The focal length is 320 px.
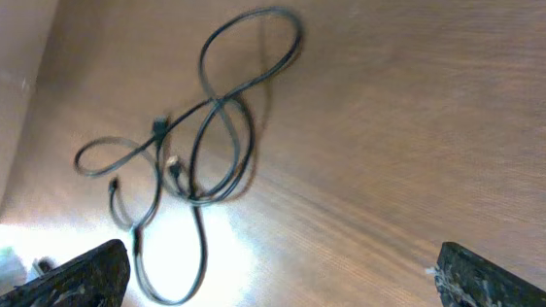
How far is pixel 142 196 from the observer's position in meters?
0.501

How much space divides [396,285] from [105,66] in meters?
0.648

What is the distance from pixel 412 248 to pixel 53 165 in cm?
76.8

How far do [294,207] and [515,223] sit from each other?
0.188 meters

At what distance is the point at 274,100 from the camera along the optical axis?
367 millimetres

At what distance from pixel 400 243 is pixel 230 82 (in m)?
0.281

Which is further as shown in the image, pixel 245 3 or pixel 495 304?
pixel 245 3

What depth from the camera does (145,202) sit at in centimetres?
49.3

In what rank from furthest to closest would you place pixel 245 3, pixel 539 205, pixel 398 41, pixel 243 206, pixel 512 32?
pixel 245 3, pixel 243 206, pixel 398 41, pixel 512 32, pixel 539 205

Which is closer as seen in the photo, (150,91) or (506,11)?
(506,11)

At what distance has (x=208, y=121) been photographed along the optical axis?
429 millimetres

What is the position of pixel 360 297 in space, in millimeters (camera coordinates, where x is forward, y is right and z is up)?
(278, 78, -128)

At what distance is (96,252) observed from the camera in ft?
0.279

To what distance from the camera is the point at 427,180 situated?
258 millimetres

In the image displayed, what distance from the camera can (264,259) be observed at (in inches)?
13.62

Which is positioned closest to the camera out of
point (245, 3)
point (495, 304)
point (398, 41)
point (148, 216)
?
point (495, 304)

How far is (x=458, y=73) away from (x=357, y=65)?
92 millimetres

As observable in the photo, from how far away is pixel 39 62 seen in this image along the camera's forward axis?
87.3 centimetres

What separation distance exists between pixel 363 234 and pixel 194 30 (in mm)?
382

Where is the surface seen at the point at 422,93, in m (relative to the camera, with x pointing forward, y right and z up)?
(0.269, 0.130, 0.052)

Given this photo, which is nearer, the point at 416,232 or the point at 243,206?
the point at 416,232

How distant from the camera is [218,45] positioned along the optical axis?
0.441 meters

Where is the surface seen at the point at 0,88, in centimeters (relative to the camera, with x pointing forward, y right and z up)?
(83.0, -70.3, 16.7)
